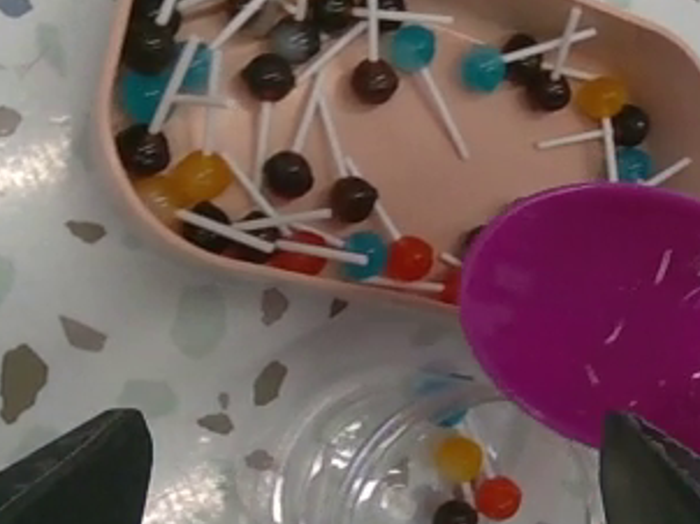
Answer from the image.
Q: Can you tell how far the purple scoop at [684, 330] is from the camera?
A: 8.5 inches.
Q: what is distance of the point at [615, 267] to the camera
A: 7.9 inches.
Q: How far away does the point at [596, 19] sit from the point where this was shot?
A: 10.7 inches.
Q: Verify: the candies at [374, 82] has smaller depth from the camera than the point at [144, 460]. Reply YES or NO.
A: NO.
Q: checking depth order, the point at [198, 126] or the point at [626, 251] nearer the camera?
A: The point at [626, 251].
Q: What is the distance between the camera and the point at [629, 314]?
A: 8.2 inches.
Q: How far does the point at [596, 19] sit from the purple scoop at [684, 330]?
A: 4.2 inches.
